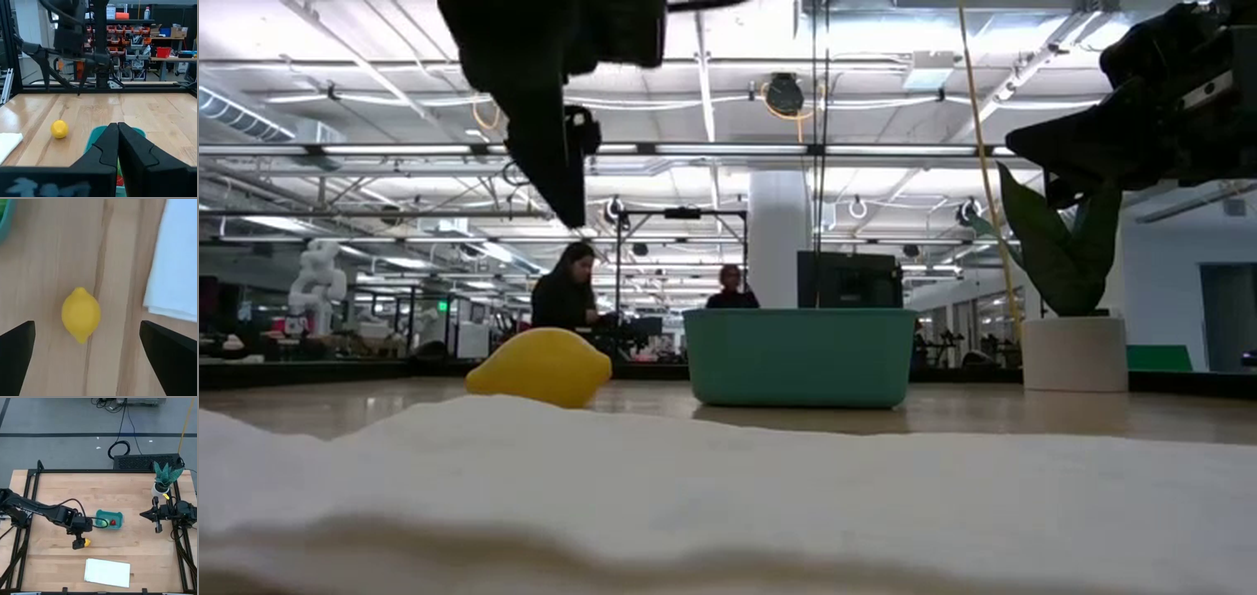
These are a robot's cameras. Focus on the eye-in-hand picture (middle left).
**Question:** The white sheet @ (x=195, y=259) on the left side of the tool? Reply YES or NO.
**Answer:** NO

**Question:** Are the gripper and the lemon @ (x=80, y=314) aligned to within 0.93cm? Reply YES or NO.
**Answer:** NO

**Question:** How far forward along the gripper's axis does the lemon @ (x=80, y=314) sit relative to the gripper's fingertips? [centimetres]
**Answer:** 6.9cm

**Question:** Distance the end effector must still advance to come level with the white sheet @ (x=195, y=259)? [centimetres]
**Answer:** 14.3cm

